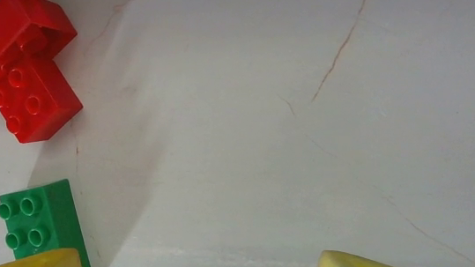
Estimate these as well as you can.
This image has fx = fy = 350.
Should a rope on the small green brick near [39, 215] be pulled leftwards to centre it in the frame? no
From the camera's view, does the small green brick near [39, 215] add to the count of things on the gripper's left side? yes
